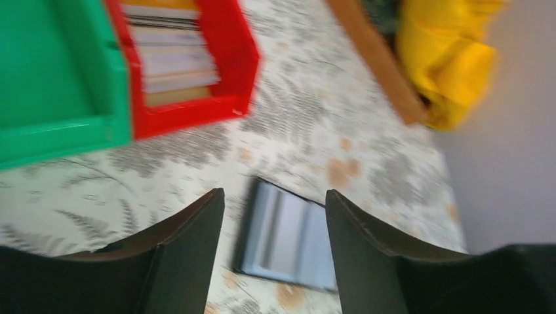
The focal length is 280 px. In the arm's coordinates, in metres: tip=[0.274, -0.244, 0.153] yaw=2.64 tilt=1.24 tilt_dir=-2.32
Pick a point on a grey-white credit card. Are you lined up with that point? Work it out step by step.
Grey-white credit card: at (282, 248)
Spot straight below the gripper: (183, 215)
Error right in the picture ≈ 0.111 m
Error up in the picture ≈ -0.030 m
Picture right, in the arm's axes = (cos(yaw), sin(yaw)) = (cos(2.64), sin(2.64)) = (-0.877, 0.481)
Picture up, in the arm's axes = (-sin(yaw), cos(yaw)) = (-0.481, -0.877)
Move = error right · picture right + error up · picture up = 0.111 · (-0.877, 0.481) + (-0.030) · (-0.481, -0.877) = (-0.083, 0.080) m
New position = tip + move = (0.274, -0.244) + (-0.083, 0.080) = (0.191, -0.164) m
Length of the move = √((-0.083)² + 0.080²) = 0.115 m
Lined up (within 0.02 m)? 0.115 ≥ 0.02, so no
